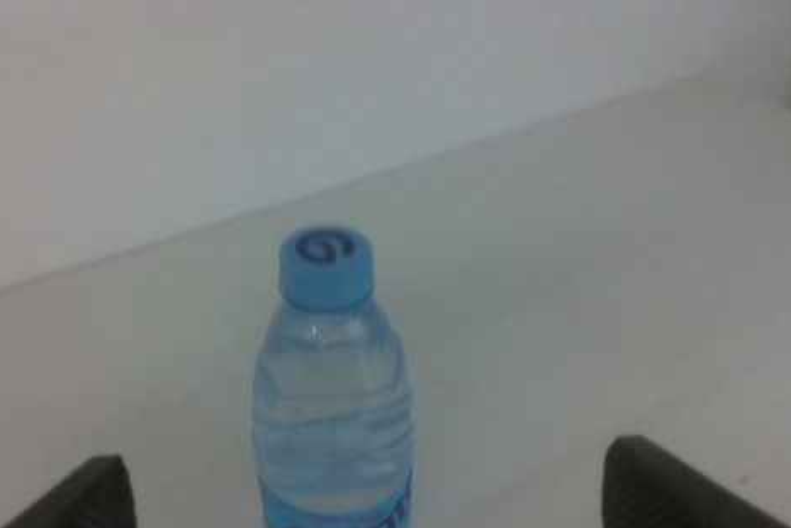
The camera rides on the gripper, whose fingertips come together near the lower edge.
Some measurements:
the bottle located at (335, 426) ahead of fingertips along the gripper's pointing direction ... 13.7 centimeters
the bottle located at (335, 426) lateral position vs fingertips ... left: 0.9 centimeters
